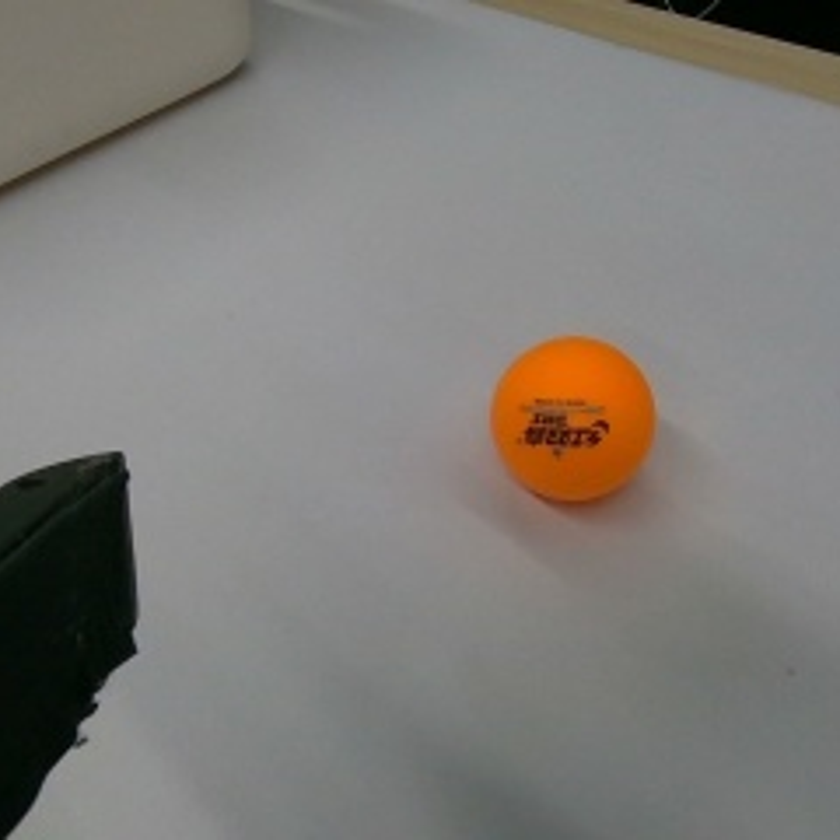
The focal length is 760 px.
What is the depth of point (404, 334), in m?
0.240
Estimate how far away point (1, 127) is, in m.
0.287
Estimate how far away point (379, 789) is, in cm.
15.3
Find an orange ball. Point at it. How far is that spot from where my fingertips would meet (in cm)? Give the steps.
Where the fingertips would meet: at (486, 464), depth ≈ 11.2 cm
Orange ball: at (572, 418), depth ≈ 17.2 cm
Ahead = object depth − fingertip depth = 17.2 − 11.2 = 6.0 cm
Right of the fingertips ≈ 2.4 cm
Down from the fingertips ≈ -0.7 cm
Total distance = √(ahead² + right² + down²) = √(6.0² + 2.4² + (-0.7)²) = 6.5 cm
